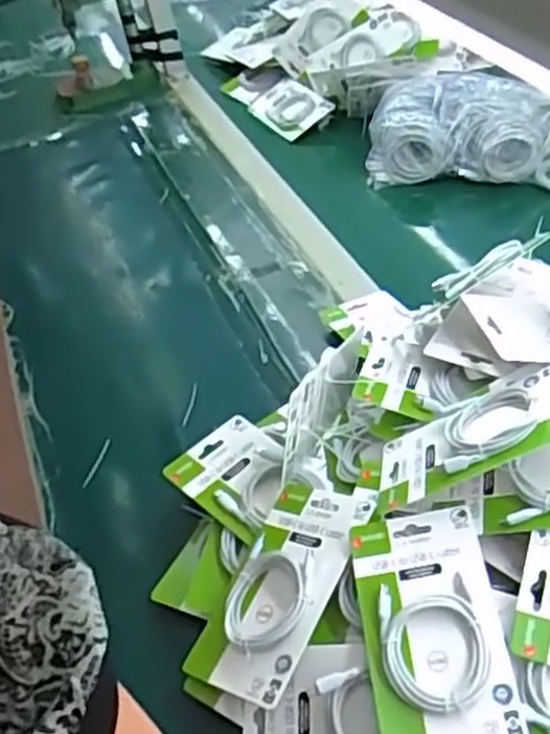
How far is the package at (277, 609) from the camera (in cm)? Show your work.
Edge pixels: (328, 491), (227, 693)
Real size ≈ 19.0 cm
Size in the image = √((328 − 227)² + (693 − 491)²) = 226 px
Focal length ≈ 790 px
Depth = focal length × real size / size in the image = 790 × 19.0 / 226 = 66.4 cm
